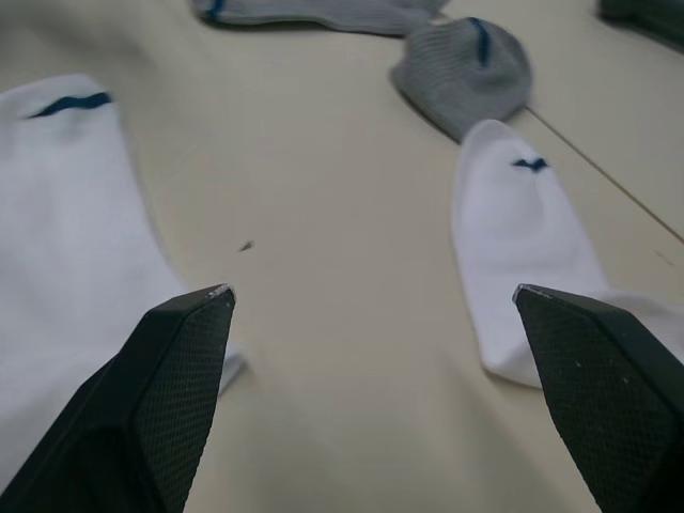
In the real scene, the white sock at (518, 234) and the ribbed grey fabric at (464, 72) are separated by 13 centimeters, point to point.
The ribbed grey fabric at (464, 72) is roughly 8 centimeters across.
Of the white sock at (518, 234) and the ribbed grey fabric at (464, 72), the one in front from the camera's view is the white sock.
